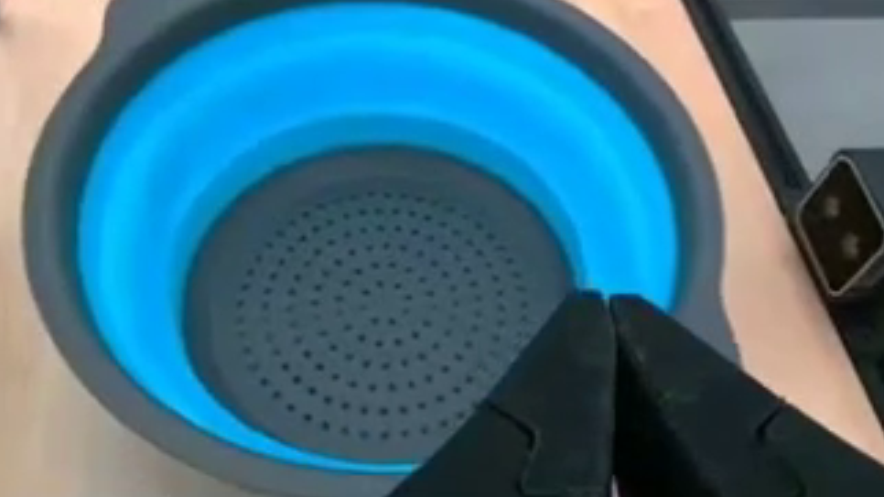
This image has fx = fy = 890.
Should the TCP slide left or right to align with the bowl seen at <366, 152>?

Aligning the TCP with the bowl seen at <366, 152> requires a shift to the left.

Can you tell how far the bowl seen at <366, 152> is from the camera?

From where the picture was taken, the bowl seen at <366, 152> is about 35.6 centimeters away.

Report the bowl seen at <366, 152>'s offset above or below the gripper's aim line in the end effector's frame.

The TCP, moving up or down in the gripper frame to center on the bowl seen at <366, 152>, needs to go 5.3 centimeters down.

